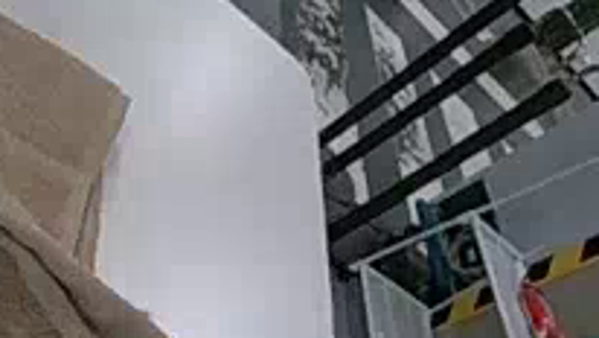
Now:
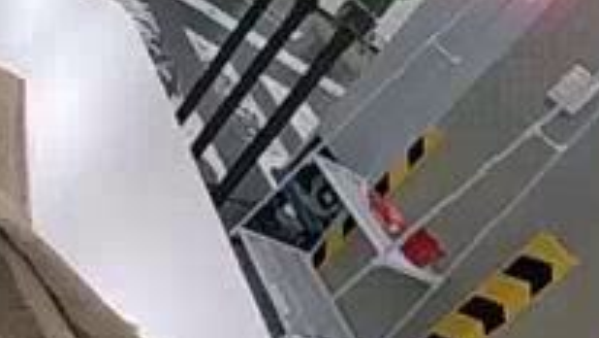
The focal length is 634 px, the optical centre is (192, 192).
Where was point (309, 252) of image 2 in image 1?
[430, 308]
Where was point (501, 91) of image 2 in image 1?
out of view
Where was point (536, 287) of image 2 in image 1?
out of view
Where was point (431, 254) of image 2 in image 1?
out of view
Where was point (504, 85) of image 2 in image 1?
out of view
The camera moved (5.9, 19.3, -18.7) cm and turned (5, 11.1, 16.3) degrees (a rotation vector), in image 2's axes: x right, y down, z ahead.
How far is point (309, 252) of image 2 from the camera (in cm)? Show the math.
Same point in image 1: (430, 308)
Lens distortion: small
Corrected for the turn = (430, 308) rotated by (-5, -11.1, -16.3) degrees = (331, 305)
Parallax in y = 305 - 252 = 53 px
Pixels from centre = 305 - 192 = 113 px
Depth = (focal length * move down - pixels from centre * move ahead) / parallax = (634 * 19.3 - 113 * (-18.7)) / 53 = (12236.2 - (-2113.1)) / 53 = 14349.3 / 53 = 270.7 cm
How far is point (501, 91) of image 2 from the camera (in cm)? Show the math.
Same point in image 1: out of view, so can't triangulate
Depth ~ 219.9 cm
